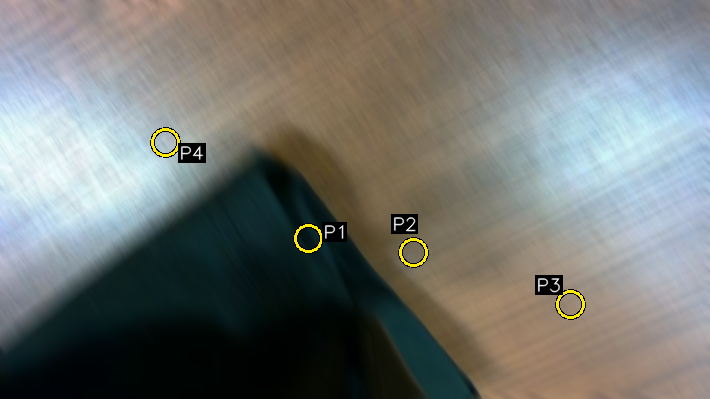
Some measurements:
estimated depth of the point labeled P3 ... 16 cm
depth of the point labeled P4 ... 11 cm
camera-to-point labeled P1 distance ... 13 cm
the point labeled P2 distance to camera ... 14 cm
